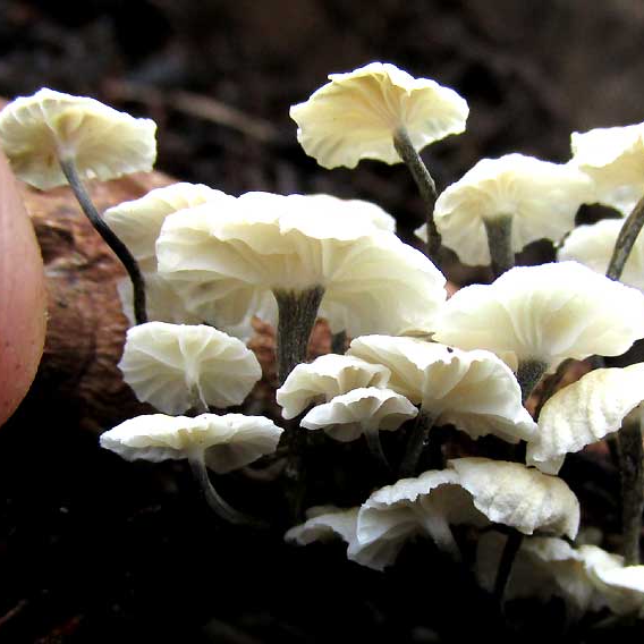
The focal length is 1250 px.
Operator: Along its longest axis, how long is the slender black stem at [108, 238]? (Unit: metres)
Robot: roughly 0.010 meters
Operator: How far away from the viewer does the small white mushroom at [547, 316] sit? (Unit: metres)
Robot: roughly 0.064 meters
Operator: Say the depth of the slender black stem at [108, 238]. (Unit: metres)
Robot: roughly 0.070 meters
